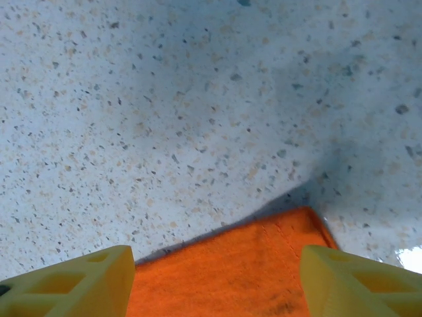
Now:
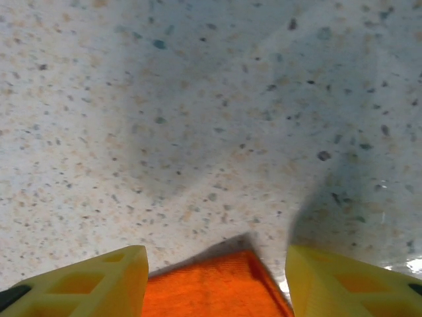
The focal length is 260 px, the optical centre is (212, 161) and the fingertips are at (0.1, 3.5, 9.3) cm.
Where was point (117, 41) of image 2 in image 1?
out of view
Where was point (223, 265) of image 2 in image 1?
[283, 220]
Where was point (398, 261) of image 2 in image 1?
out of view
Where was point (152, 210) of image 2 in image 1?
[215, 170]
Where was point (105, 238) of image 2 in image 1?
[157, 201]
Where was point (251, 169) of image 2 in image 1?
[326, 125]
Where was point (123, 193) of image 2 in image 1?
[185, 153]
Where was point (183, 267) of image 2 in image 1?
[238, 226]
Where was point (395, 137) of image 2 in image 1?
out of view
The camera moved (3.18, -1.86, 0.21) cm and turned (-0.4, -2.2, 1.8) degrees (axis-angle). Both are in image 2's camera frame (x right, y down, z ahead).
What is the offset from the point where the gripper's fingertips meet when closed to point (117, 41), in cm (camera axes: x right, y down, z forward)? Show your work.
Match in image 1: out of view, so can't triangulate
Depth by eye ~ 9.5 cm
Right of the camera = (x - centre x) * depth / focal length = (117 - 212) * 9.5 / 260 = -3.5 cm
Down from the camera = (y - centre y) * depth / focal length = (41 - 161) * 9.5 / 260 = -4.4 cm
Offset = (right, down, depth) - fingertips = (-3.5, -4.4, 9.5) - (0.1, 3.5, 9.3) = (-3.6, -7.9, 0.2) cm
Is that point where the fingertips would close? no
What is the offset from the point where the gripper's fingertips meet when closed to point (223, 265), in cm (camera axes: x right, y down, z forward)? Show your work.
Match in image 1: (283, 220)
Lens distortion: small
Corrected for the turn = (283, 220) rotated by (0.4, 2.2, -1.8) degrees = (296, 216)
Shift in x = 296 - 223 = 73 px
Pixels from centre = 296 - 212 = 84 px
Depth = (focal length * move right - pixels from centre * move ahead) / shift = (260 * 3.18 - 84 * 0.21) / 73 = (826.8 - 17.64) / 73 = 809.16 / 73 = 11.1 cm
Right of the camera = (x - centre x) * depth / focal length = (223 - 212) * 11.1 / 260 = 0.5 cm
Down from the camera = (y - centre y) * depth / focal length = (265 - 161) * 11.1 / 260 = 4.4 cm
Offset = (right, down, depth) - fingertips = (0.5, 4.4, 11.1) - (0.1, 3.5, 9.3) = (0.4, 0.9, 1.8) cm
Is that point where the fingertips would close? maybe
